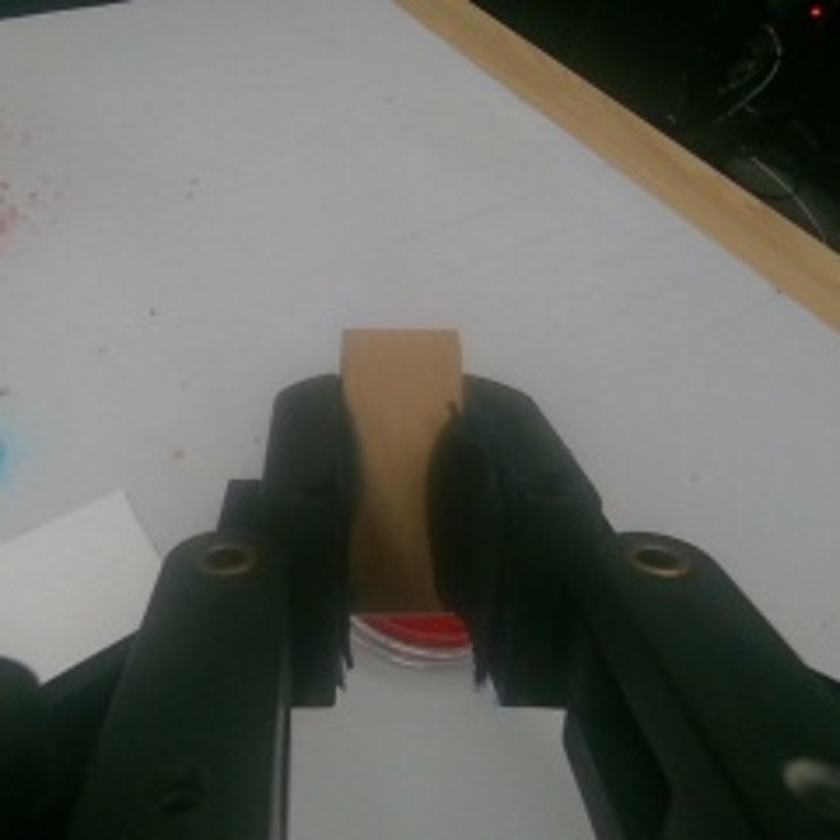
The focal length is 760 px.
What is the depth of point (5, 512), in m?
0.255
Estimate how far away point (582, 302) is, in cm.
36.3
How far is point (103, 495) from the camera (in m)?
0.265
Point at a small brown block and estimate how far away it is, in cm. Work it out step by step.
Position in the image: (400, 428)
Edge pixels: (402, 330), (402, 610)
Size in pixels = 610 - 330 = 280 px
Physical size ~ 3.6 cm
Distance = focal length * physical size / size in pixels = 760 * 3.6 / 280 = 9.8 cm
